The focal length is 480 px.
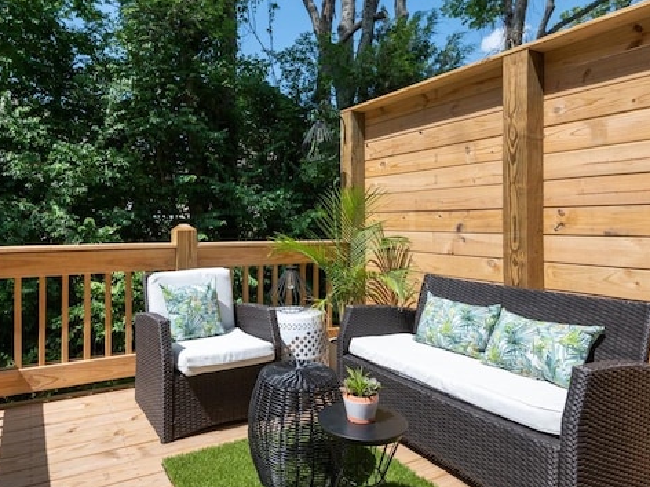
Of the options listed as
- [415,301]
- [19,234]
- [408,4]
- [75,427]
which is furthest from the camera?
[408,4]

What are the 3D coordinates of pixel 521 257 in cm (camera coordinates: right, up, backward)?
(115, -8, -296)

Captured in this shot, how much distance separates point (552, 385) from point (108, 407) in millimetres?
2690

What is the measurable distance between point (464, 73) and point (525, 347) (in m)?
1.90

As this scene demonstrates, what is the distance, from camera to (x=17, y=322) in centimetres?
317

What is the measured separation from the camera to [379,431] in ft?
5.80

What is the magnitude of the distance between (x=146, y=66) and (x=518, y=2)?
20.5 ft

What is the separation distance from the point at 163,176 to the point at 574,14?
7.92 m

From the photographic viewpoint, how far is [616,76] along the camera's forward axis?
8.58ft

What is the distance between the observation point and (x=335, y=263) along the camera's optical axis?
4.08 metres

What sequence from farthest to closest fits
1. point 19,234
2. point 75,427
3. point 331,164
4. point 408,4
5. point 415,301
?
point 408,4, point 331,164, point 19,234, point 415,301, point 75,427

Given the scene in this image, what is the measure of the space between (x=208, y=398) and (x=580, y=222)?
7.67 ft

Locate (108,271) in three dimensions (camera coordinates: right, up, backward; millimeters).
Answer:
(-1569, -203, -3381)

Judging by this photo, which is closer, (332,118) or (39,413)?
(39,413)

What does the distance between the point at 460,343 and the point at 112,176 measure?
15.7ft

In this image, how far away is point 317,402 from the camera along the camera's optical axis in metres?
2.16

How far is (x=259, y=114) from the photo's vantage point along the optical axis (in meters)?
7.03

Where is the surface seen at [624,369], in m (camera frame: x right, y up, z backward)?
(1.14, -0.48, -1.97)

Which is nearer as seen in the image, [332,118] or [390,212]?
[390,212]

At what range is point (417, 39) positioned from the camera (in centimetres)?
733

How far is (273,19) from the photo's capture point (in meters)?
7.94

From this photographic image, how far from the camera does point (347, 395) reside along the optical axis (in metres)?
1.85

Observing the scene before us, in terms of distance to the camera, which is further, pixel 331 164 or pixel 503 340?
pixel 331 164
